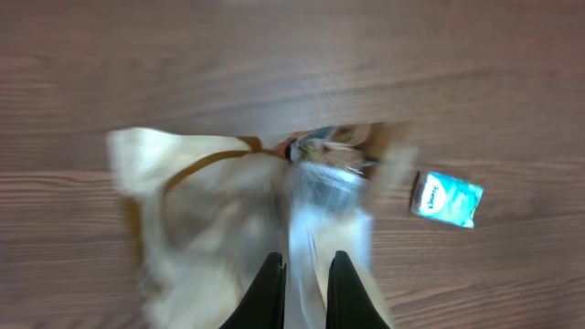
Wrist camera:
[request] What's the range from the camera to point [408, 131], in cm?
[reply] 37 centimetres
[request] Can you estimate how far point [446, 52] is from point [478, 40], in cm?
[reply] 5 centimetres
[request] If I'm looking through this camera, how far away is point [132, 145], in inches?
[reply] 13 inches
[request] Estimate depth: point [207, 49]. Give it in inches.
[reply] 13 inches
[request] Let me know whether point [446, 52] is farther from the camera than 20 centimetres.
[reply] yes
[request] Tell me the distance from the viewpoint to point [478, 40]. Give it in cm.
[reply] 39 centimetres
